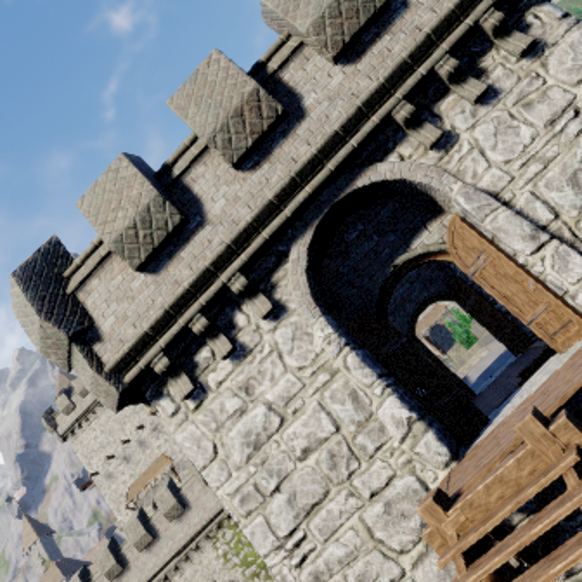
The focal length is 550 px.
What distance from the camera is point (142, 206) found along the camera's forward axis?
376 inches

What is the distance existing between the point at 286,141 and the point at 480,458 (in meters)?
5.64

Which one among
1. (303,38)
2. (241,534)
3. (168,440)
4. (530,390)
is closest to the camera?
(530,390)

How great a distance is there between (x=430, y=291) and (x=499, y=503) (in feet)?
38.0

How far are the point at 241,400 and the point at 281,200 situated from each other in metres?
3.52

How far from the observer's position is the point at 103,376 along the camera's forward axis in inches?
387

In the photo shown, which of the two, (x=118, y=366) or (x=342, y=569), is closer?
(x=342, y=569)

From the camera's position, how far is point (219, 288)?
9.62 m

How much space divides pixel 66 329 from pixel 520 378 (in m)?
8.32

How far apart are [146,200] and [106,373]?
320 centimetres

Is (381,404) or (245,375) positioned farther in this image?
(245,375)

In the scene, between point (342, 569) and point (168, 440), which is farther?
point (168, 440)

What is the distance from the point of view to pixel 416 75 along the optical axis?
9.07 metres

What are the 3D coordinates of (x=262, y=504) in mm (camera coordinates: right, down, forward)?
(-529, 3411, 9447)

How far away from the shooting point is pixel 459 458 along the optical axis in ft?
28.3

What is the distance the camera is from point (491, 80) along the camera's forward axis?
9.17 m

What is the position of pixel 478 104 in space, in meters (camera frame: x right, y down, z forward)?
(3.04, -3.11, 9.18)

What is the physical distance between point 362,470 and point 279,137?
560 cm

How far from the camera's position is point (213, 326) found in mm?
9789

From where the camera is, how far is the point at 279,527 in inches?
368

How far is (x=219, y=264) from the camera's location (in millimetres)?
9615

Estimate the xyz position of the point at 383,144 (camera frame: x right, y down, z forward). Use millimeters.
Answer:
(1551, -2566, 9527)

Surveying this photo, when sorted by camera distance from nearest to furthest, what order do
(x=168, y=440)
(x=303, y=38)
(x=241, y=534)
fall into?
(x=303, y=38), (x=241, y=534), (x=168, y=440)
